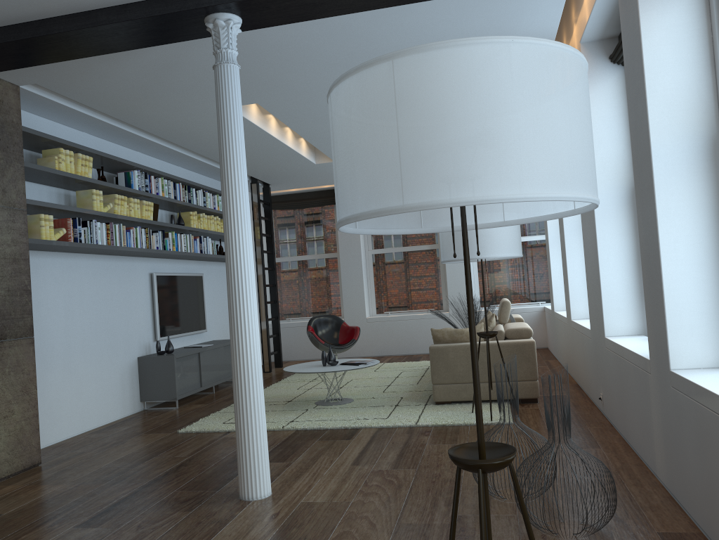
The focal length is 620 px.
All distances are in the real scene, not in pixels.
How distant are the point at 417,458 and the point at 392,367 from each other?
4730 mm

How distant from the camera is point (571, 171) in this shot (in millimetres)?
1429

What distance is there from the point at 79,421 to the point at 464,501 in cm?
417

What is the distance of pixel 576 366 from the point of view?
6675mm

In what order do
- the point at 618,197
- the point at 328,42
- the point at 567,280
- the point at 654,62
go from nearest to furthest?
the point at 654,62
the point at 328,42
the point at 618,197
the point at 567,280

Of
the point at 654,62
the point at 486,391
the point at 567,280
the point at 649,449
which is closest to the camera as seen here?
the point at 654,62

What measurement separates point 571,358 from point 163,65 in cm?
525

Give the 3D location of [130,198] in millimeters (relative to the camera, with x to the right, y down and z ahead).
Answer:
(-2401, -749, 6541)

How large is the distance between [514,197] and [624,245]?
387cm

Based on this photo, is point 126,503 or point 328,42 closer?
point 126,503

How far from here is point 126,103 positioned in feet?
18.3

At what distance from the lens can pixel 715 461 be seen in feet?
8.31

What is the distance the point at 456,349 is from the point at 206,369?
132 inches

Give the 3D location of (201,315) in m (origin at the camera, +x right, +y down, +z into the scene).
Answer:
(-2.16, 0.62, 8.52)

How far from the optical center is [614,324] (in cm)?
483

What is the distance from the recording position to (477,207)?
204 cm

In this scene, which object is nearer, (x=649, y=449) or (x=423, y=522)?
(x=423, y=522)

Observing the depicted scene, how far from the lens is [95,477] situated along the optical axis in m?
4.41

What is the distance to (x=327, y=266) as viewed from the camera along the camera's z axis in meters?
11.3

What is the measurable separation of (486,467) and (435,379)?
176 inches

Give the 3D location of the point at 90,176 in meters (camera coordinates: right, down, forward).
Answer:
(-2.52, -0.88, 5.82)

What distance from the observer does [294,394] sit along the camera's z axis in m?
7.29
